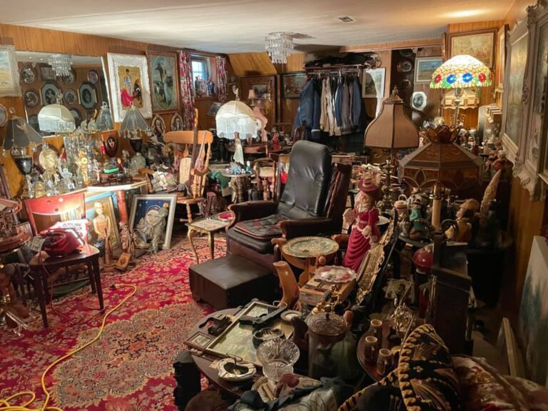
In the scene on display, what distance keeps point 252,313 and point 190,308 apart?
3.84 ft

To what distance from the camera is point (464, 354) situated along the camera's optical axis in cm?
144

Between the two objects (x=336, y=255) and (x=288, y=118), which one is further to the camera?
(x=288, y=118)

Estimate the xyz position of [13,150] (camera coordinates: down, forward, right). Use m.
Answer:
(-0.49, 3.62, -2.32)

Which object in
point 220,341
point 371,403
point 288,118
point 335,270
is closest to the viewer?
point 371,403

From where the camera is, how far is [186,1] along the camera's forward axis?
294 centimetres

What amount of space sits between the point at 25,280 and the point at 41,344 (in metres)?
0.87

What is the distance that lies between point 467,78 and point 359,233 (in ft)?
5.96

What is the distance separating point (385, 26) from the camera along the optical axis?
4.52m

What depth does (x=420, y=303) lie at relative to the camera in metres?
1.83

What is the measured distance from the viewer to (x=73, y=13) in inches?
126

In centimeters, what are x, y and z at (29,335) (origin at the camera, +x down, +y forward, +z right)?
(94, 296, -178)

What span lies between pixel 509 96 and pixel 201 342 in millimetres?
2113

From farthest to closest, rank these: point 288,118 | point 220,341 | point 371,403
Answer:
point 288,118, point 220,341, point 371,403

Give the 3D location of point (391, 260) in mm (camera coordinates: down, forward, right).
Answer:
(349, 2566, 741)

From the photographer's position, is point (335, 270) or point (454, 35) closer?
point (335, 270)

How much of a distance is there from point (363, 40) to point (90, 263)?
4737mm

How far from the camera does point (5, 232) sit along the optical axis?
9.91ft

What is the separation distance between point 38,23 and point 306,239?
118 inches

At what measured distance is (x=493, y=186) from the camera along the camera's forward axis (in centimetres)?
228

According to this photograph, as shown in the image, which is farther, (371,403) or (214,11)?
(214,11)

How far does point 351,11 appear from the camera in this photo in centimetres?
350

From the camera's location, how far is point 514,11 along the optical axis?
10.4ft
